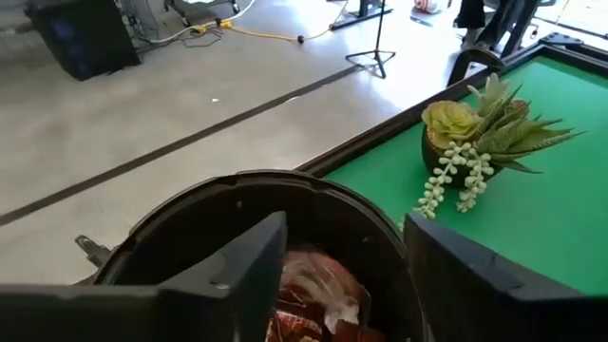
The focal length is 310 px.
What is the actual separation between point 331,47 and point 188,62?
43.86 inches

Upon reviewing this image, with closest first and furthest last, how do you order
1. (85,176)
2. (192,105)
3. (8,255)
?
1. (8,255)
2. (85,176)
3. (192,105)

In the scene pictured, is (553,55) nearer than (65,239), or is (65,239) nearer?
(553,55)

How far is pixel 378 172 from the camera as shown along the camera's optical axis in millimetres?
394

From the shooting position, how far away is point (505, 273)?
6.3 centimetres

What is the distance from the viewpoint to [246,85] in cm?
211.1

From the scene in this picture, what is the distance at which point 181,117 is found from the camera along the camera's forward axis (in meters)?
1.881

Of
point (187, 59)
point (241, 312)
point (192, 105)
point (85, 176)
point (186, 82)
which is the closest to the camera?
point (241, 312)

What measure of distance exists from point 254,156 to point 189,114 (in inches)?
22.99

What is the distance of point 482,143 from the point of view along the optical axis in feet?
1.042

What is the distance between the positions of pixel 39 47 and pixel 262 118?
7.265 ft

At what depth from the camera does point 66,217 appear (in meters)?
1.393

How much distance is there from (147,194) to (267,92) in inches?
39.09

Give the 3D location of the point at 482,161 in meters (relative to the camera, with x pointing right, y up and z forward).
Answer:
(0.181, 0.013, 0.315)

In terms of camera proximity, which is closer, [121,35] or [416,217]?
[416,217]

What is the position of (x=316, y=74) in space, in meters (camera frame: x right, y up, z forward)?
(0.071, 0.704, 2.181)

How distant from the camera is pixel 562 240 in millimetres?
323

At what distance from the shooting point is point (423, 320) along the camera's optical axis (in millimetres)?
159

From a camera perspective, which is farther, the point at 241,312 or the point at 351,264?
the point at 351,264

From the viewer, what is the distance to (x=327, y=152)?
0.402 meters

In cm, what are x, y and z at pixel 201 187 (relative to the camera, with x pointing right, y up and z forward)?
(-7.2, -0.9, 21.1)

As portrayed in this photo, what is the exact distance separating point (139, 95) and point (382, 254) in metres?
2.271

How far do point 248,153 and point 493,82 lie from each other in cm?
141.1
